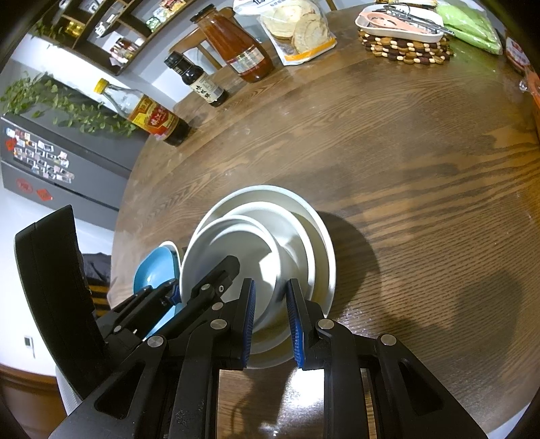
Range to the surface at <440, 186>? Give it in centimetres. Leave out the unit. 13.5
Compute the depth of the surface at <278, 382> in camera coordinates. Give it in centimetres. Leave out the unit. 16.4
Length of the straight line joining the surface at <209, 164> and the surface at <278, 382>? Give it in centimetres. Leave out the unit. 31.3
